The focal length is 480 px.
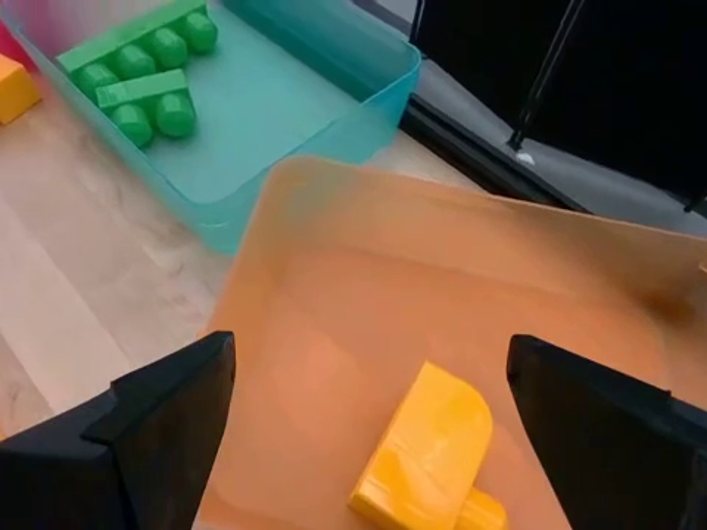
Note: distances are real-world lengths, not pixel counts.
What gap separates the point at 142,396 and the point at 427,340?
229 millimetres

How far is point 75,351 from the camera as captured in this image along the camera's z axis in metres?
0.270

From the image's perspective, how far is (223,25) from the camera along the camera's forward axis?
16.60 inches

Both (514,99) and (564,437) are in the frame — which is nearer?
(564,437)

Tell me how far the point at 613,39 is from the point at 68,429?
1432mm

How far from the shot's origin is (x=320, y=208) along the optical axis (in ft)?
0.955

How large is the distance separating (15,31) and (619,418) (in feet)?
1.366

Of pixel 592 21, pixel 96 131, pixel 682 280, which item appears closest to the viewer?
pixel 682 280

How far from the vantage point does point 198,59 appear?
40.0 cm

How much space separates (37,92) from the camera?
1.190ft

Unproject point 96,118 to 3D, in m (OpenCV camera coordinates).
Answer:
(-0.172, -0.098, 0.310)

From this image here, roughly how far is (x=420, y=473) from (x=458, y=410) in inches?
1.19

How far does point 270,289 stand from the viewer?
0.290 meters

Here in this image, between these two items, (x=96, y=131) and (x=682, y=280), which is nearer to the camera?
(x=682, y=280)

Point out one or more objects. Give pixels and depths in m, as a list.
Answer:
- translucent orange tray (566,295): 0.301 m

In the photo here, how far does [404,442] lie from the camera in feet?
0.619

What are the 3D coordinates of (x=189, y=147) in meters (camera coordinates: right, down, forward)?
(-0.123, -0.088, 0.351)

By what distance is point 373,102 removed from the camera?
0.983 feet
